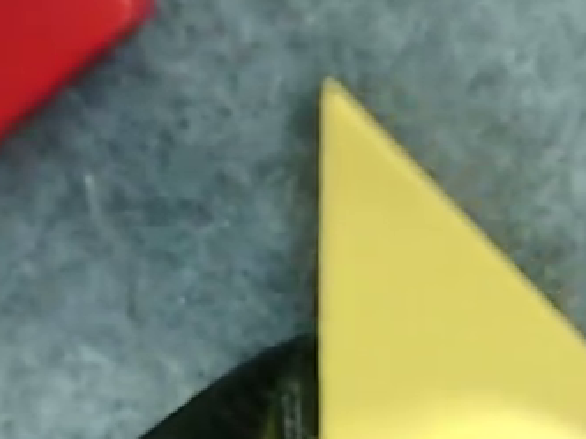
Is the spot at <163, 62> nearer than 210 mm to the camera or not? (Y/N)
Y
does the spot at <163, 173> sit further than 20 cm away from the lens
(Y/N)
N
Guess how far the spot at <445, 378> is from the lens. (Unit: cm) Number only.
10.6
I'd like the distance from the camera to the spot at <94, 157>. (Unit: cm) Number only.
11.1
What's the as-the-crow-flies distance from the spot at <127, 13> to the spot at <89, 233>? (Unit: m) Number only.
0.034
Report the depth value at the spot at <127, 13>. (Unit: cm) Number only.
9.5
